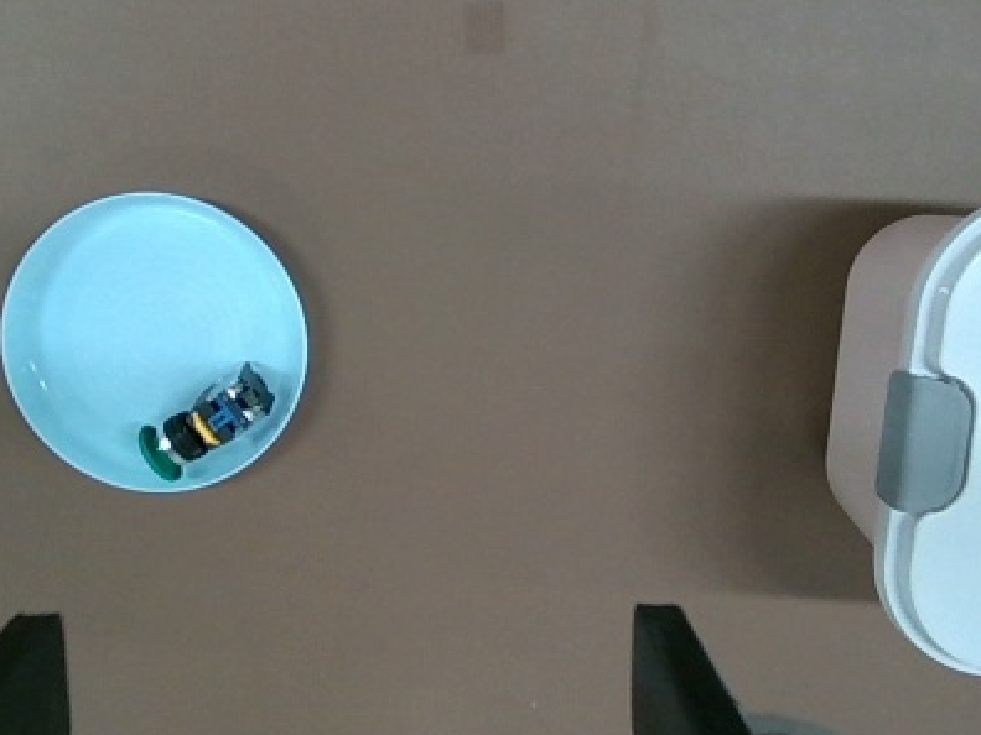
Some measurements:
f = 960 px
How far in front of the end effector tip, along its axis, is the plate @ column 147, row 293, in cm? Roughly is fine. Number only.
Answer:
42
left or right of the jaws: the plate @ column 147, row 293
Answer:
left
